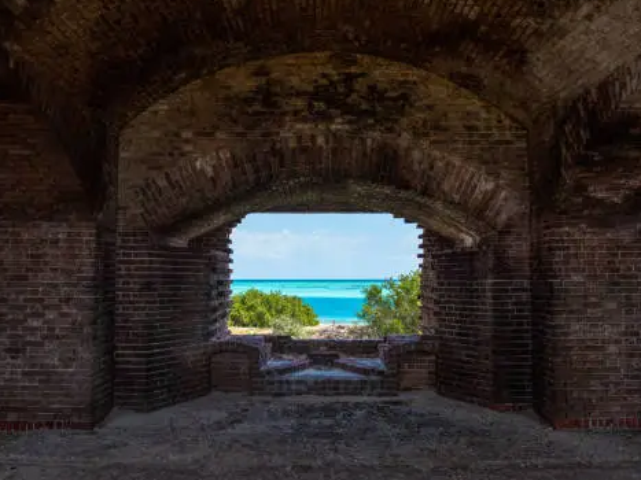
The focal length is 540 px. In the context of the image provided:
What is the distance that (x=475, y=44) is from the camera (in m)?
5.05

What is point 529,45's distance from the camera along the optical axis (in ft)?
15.7

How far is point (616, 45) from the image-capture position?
4189 mm

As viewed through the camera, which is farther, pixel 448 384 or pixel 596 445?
pixel 448 384

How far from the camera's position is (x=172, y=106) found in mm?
5850

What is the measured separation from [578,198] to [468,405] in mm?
2664

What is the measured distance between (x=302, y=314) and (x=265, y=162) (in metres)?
18.4

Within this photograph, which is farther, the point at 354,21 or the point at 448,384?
the point at 448,384

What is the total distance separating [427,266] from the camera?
7.77 m

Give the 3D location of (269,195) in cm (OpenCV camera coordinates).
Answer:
(-61, -53, 649)

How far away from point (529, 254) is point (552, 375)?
1.28 m

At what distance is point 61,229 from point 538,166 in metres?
4.84

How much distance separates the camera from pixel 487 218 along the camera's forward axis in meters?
5.84

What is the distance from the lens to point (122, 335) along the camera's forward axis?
5.89 meters

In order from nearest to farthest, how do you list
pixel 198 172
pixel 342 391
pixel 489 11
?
pixel 489 11 → pixel 198 172 → pixel 342 391

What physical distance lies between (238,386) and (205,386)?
415 mm

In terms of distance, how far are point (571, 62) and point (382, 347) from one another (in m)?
4.85

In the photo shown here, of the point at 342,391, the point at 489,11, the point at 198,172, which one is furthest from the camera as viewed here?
the point at 342,391

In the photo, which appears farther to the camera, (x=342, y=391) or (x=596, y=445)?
(x=342, y=391)

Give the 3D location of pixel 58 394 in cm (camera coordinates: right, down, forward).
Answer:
(-253, 149, 526)

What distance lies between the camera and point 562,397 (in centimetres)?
536

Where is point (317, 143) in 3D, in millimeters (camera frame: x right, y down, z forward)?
(-29, -1034, 5807)

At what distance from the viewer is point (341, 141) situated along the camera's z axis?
579 centimetres
